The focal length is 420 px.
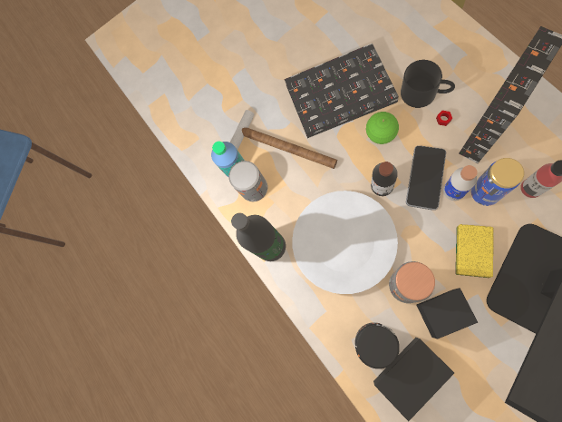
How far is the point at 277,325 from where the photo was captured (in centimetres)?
188.3

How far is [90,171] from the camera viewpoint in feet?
7.331

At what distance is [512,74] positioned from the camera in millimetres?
777

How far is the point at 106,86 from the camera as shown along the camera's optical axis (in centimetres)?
234.6

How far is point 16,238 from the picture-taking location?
87.13 inches

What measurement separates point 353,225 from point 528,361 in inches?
17.47

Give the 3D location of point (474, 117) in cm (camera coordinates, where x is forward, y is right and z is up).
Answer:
(103.6, 48.0, 23.2)

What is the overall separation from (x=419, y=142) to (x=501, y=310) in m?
0.433

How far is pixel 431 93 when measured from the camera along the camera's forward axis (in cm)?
100.0

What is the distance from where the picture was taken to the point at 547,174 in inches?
33.84

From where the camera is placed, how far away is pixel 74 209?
2.196 metres

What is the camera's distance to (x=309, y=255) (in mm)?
1015

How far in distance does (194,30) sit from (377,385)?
1.071m

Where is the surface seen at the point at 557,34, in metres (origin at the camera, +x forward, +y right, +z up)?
(0.781, 0.517, 0.330)

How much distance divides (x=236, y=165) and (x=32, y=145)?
50.54 inches

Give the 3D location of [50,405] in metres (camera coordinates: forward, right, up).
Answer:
(1.972, -1.080, -0.908)

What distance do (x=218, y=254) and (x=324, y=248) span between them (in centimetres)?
107.3
